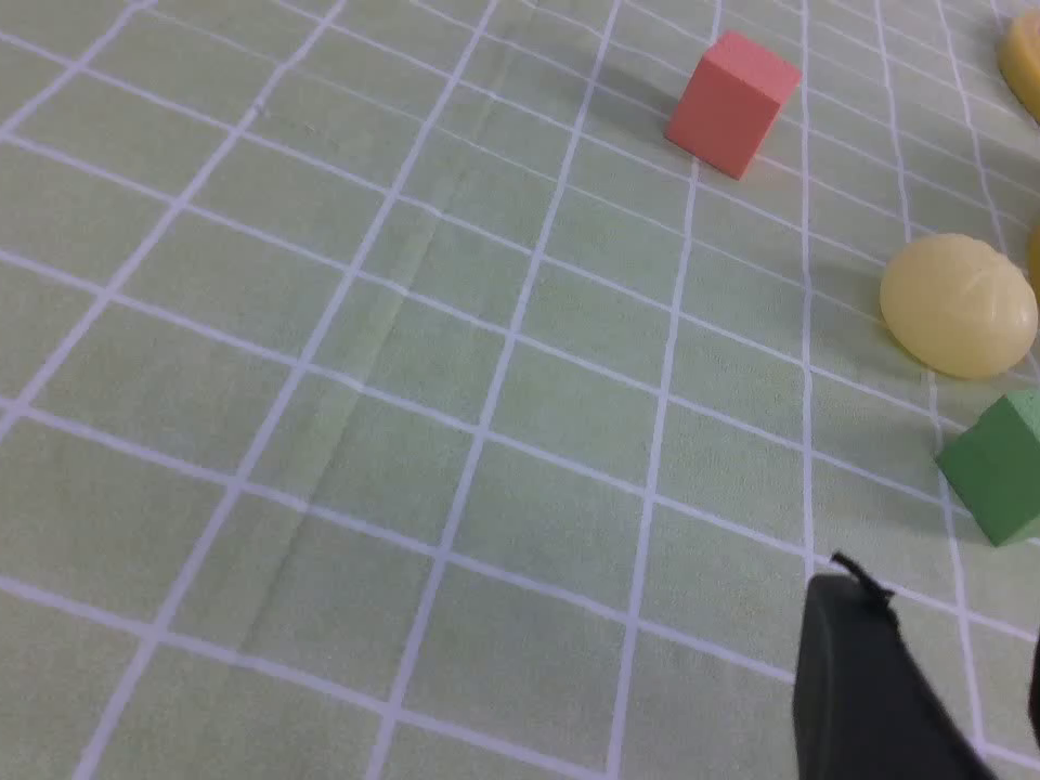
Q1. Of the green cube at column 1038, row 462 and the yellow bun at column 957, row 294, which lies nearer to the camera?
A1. The green cube

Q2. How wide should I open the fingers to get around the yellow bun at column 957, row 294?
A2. 5.5 centimetres

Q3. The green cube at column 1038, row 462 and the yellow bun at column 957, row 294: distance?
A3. 7.2 centimetres

